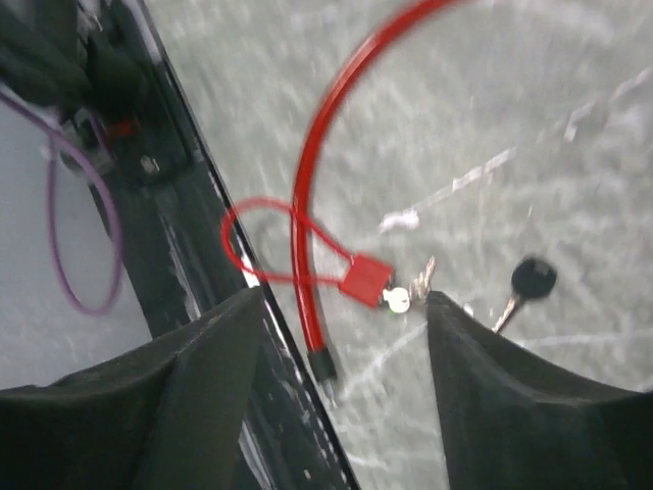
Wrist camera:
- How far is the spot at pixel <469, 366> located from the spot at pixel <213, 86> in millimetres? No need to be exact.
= 390
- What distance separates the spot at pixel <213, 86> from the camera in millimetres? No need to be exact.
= 411
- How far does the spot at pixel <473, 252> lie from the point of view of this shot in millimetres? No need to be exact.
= 312
